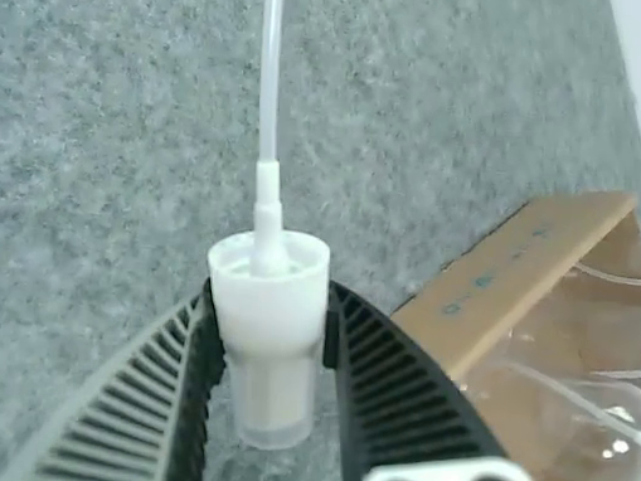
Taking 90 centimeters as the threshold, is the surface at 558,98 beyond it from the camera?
No
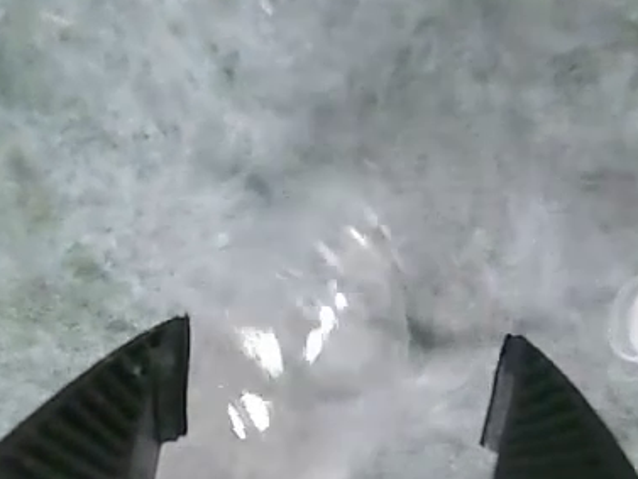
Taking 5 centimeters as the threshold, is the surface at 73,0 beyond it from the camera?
Yes
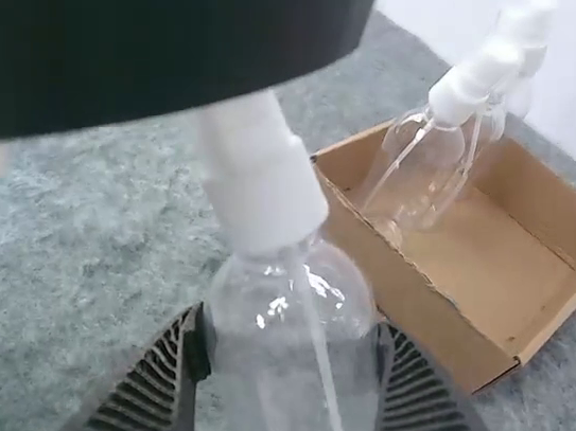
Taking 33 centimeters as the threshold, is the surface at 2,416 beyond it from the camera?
No
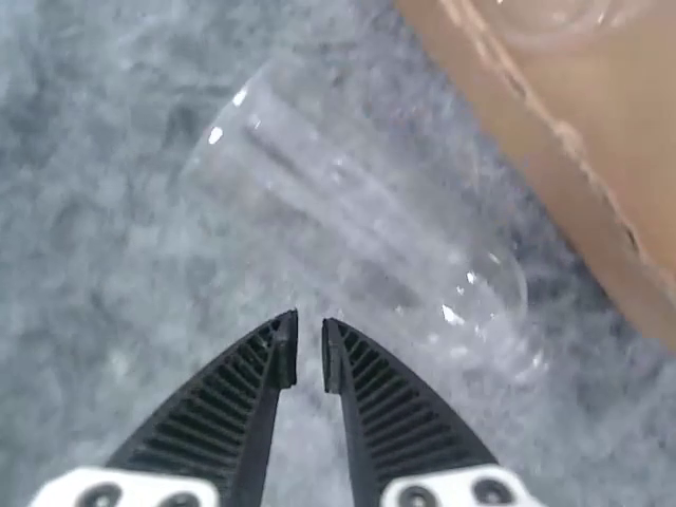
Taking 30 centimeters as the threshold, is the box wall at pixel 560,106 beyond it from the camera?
No
